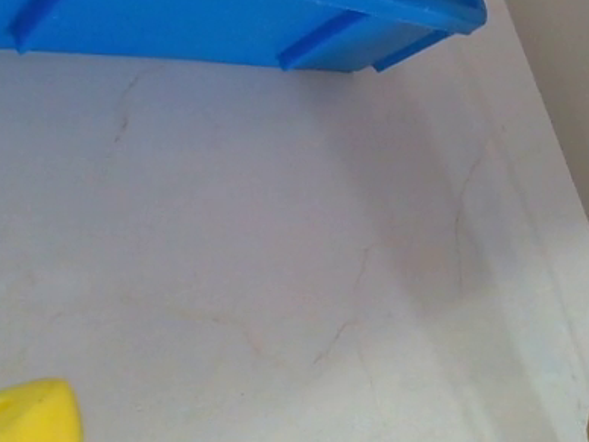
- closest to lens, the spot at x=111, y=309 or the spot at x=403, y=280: the spot at x=111, y=309
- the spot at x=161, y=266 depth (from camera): 0.259 m
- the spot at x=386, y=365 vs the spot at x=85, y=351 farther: the spot at x=386, y=365
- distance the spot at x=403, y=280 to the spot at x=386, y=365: 0.059 m
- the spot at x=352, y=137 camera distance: 0.385 m
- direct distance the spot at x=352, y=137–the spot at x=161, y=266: 0.174 m
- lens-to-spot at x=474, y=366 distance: 0.404 m
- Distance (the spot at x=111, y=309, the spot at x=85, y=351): 0.019 m
